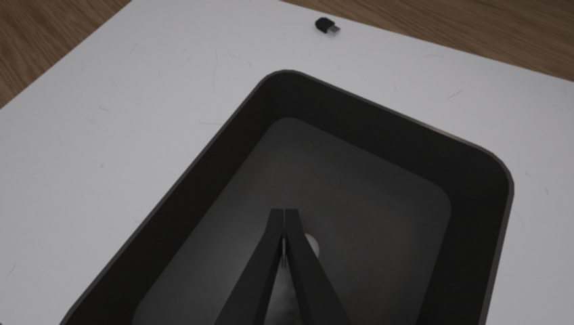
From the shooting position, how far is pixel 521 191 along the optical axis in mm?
212

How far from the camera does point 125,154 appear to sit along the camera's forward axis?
9.52 inches

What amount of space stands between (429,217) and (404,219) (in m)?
0.021

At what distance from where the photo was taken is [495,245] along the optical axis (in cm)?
13.5

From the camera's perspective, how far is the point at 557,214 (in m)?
0.202

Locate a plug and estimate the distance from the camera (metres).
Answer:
[327,26], 0.301 metres

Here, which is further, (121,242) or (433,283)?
(121,242)

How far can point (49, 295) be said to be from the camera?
0.621ft

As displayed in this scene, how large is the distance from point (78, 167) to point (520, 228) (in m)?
0.402

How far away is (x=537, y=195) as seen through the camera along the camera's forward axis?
21.0 cm

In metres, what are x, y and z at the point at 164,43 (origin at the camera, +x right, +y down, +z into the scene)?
(-0.158, -0.153, 0.310)

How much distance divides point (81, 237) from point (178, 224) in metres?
0.102

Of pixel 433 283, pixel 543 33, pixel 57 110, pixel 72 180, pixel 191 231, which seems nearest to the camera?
pixel 433 283

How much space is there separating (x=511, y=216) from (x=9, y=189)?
45.3 cm

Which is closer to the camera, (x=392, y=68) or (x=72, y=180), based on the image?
(x=72, y=180)

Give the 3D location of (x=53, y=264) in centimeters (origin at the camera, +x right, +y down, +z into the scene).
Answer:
(-19.2, 8.4, 19.9)

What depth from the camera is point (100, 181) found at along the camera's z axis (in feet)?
0.754

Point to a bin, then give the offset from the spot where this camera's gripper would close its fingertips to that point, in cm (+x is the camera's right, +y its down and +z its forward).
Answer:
(350,191), offset (5.9, -1.3, 5.0)

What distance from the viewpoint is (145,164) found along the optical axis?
0.236m
